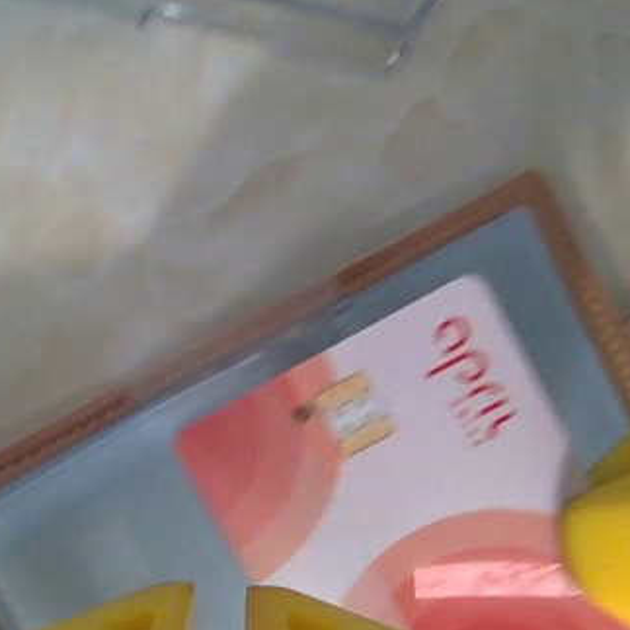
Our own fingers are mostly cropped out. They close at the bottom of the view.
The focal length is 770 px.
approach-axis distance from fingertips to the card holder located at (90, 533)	0.020 m
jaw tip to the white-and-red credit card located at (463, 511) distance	0.046 m
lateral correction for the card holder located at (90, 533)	left
